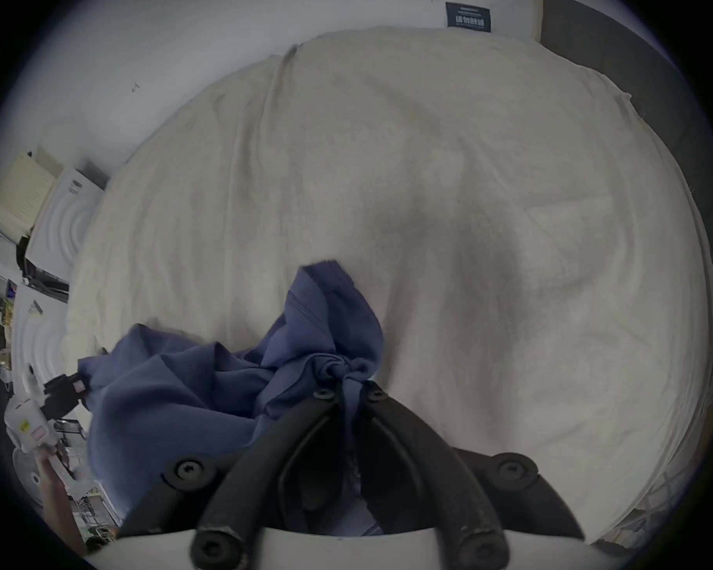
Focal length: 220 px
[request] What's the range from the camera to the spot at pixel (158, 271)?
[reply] 170 mm
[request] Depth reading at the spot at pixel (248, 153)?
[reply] 184 mm
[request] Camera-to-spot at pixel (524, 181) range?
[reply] 116 mm
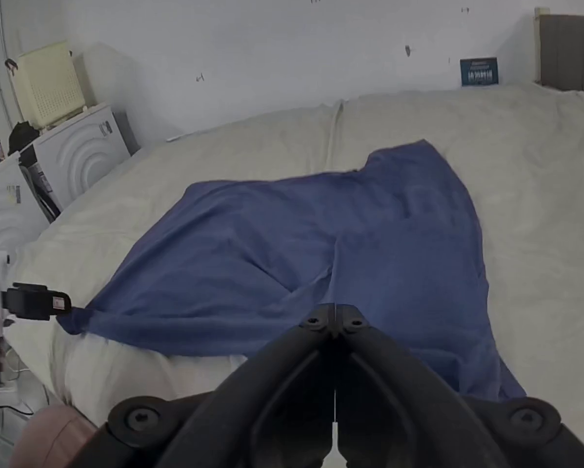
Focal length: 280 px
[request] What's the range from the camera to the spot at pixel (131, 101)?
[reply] 1378 mm
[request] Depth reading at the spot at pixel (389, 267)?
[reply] 315 mm
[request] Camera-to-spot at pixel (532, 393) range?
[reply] 163 mm
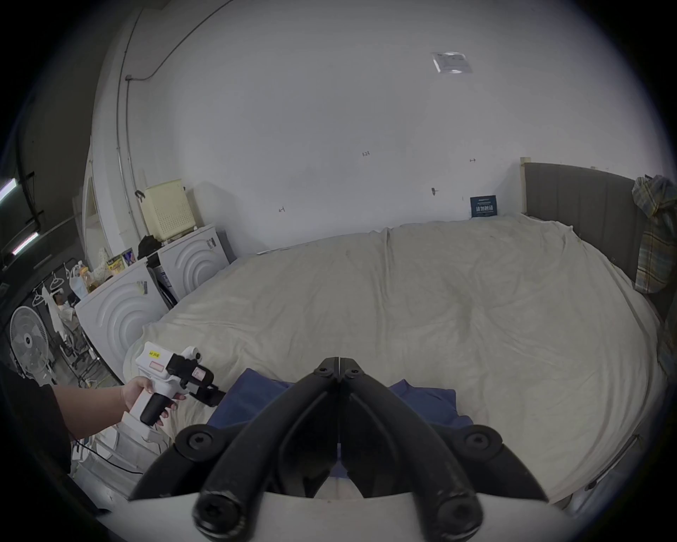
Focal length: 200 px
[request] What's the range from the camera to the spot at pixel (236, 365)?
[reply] 416 mm
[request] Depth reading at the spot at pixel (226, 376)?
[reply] 387 mm
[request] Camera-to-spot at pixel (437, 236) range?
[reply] 804 mm
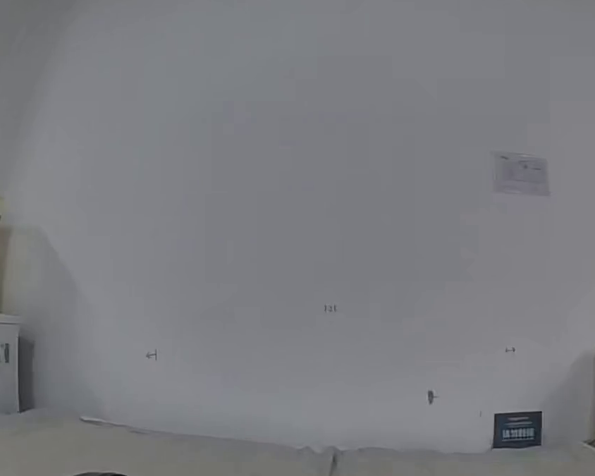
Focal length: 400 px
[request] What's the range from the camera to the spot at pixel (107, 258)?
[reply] 1504 mm
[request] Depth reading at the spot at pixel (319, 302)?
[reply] 1312 mm
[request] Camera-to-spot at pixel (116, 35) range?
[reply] 1812 mm
